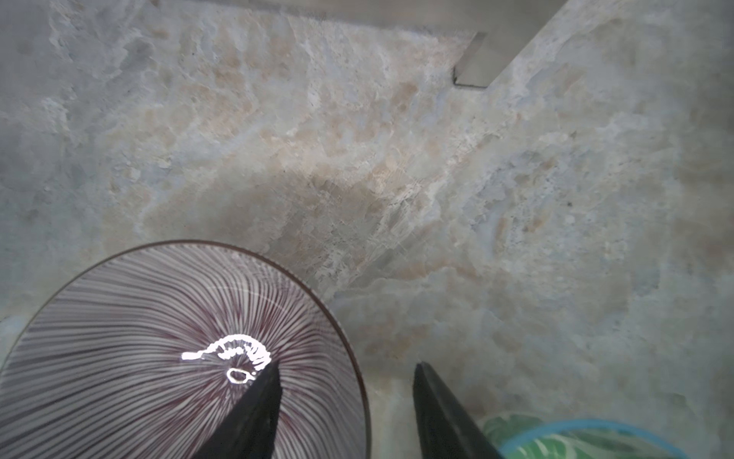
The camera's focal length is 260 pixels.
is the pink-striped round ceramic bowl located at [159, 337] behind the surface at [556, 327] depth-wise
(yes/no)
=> no
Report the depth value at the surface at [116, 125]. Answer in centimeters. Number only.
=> 13.7
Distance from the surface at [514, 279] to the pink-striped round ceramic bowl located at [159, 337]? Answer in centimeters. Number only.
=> 17.2
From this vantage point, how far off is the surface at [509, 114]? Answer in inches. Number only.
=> 5.8
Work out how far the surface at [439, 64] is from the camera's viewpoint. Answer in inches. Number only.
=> 5.7
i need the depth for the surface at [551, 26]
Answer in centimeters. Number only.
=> 15.0
